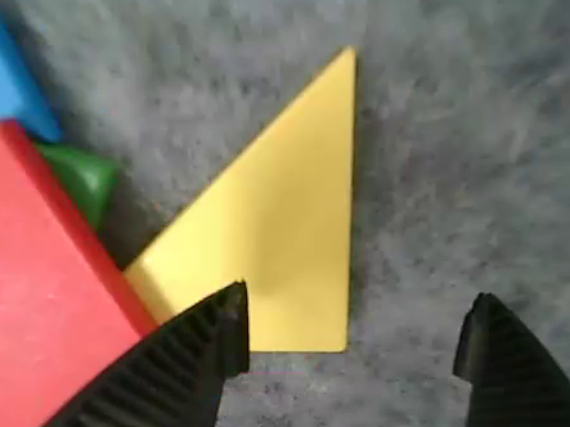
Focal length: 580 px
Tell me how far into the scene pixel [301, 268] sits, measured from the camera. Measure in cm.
13.3

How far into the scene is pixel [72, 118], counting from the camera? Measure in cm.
12.7

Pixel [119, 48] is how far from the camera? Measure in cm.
12.2

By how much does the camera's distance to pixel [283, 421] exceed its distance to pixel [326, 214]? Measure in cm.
2.3

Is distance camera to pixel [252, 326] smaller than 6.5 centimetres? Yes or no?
no

